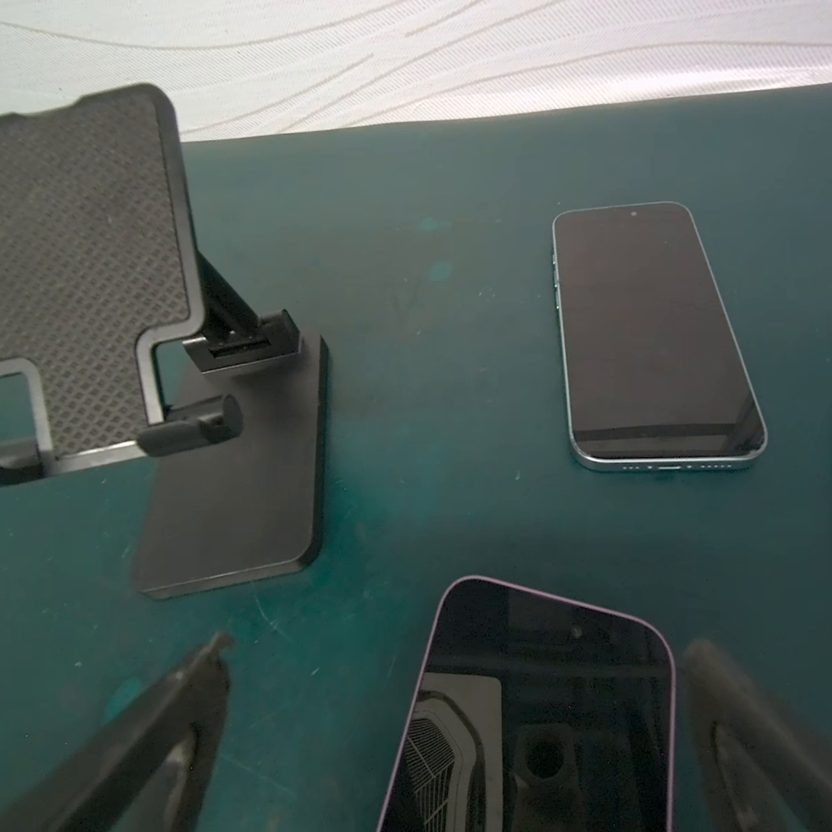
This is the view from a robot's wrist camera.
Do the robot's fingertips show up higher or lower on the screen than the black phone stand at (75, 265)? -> lower
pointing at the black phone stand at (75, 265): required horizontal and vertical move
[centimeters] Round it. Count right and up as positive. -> (-10, 6)
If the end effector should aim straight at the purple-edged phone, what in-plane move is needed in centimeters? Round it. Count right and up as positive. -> (3, -5)
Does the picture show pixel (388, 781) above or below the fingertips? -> below
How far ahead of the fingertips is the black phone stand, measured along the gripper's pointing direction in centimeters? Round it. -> 7
